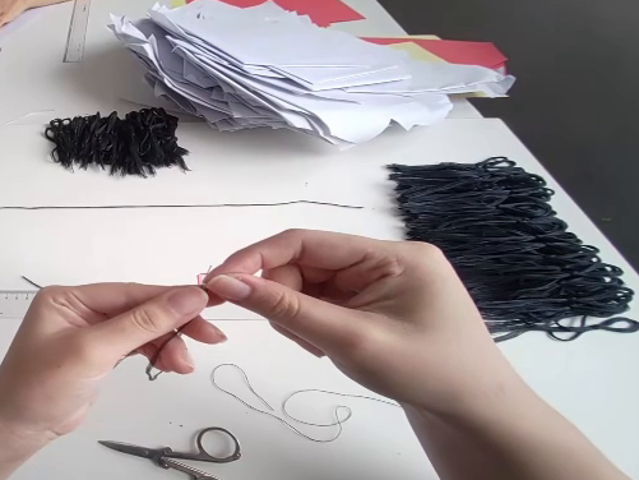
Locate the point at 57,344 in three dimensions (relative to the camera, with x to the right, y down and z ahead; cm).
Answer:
(-9.6, 5.9, 14.4)

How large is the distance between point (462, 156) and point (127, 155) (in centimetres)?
38.5

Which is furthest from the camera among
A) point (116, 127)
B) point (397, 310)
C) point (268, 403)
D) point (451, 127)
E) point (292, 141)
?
point (451, 127)

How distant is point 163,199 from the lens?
0.440 metres

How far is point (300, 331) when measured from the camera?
178 millimetres

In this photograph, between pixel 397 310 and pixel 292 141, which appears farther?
pixel 292 141

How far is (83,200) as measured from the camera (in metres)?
0.402

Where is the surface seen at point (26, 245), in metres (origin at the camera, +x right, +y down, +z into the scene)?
(-0.266, 0.005, 0.341)

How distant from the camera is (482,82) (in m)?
0.715

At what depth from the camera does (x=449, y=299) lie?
0.644 feet

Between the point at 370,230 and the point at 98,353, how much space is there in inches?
15.41

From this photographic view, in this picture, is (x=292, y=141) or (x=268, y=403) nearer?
(x=268, y=403)

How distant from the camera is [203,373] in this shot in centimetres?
34.1

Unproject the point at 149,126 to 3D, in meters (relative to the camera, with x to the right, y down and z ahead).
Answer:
(-0.173, -0.181, 0.464)

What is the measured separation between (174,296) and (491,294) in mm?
370

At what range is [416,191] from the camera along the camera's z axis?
1.810ft

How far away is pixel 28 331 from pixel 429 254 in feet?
0.551

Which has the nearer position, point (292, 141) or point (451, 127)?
point (292, 141)

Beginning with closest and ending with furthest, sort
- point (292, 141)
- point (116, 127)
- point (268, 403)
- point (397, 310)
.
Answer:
point (397, 310)
point (268, 403)
point (116, 127)
point (292, 141)

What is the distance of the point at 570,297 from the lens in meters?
0.519

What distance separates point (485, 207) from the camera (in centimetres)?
55.3

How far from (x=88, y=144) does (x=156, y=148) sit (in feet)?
0.273

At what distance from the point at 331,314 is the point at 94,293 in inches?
3.85
